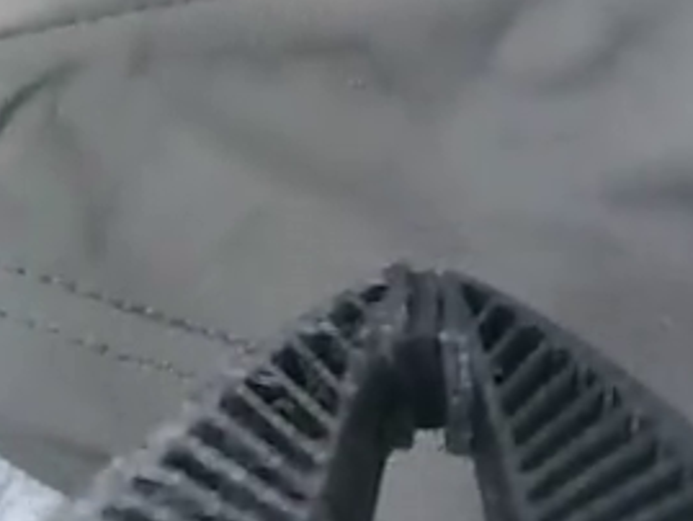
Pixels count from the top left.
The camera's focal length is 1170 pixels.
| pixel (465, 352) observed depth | 11.7 cm. |
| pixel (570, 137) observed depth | 16.5 cm. |
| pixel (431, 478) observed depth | 16.0 cm. |
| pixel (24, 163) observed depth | 16.6 cm. |
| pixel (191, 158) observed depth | 16.6 cm. |
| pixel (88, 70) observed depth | 16.8 cm. |
